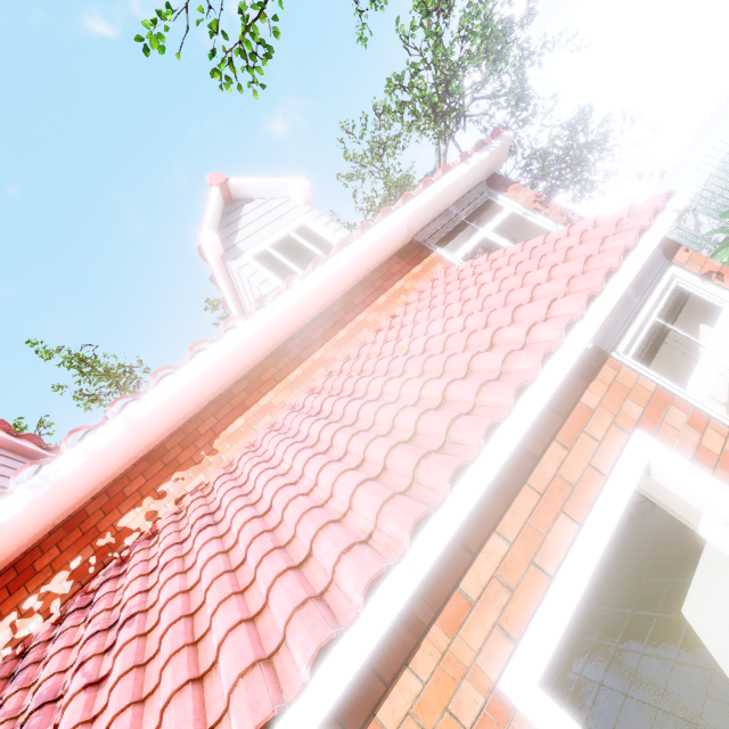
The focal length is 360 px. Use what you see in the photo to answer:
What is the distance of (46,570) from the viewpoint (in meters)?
3.75

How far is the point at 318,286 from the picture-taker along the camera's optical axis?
5.06 metres

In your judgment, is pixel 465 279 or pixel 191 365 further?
pixel 465 279

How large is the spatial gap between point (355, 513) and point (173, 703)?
1.22 meters

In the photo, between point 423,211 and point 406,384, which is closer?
point 406,384

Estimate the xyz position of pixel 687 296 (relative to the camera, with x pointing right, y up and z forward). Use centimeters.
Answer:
(287, 60, 324)

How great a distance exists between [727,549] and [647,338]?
3004mm

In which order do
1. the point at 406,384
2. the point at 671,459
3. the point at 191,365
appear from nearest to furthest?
the point at 671,459, the point at 406,384, the point at 191,365

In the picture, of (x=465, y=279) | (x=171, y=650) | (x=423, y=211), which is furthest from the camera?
(x=423, y=211)

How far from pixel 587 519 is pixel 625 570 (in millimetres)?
5014

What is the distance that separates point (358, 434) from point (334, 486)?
0.52m

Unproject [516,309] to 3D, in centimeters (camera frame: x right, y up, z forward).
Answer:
(129, 47, 310)

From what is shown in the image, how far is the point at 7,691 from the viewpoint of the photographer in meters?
2.81

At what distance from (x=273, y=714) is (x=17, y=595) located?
12.8ft

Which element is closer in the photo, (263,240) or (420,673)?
(420,673)

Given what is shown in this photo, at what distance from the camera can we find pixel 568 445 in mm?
2385

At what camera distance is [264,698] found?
4.92 ft

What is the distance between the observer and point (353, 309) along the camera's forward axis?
559 cm

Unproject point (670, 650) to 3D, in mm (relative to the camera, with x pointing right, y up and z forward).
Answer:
(3376, -3162, 4023)

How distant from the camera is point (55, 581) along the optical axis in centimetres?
371

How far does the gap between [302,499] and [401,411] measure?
967 mm

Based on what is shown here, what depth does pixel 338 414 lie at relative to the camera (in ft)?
11.8

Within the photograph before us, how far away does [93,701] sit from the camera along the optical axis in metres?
2.19
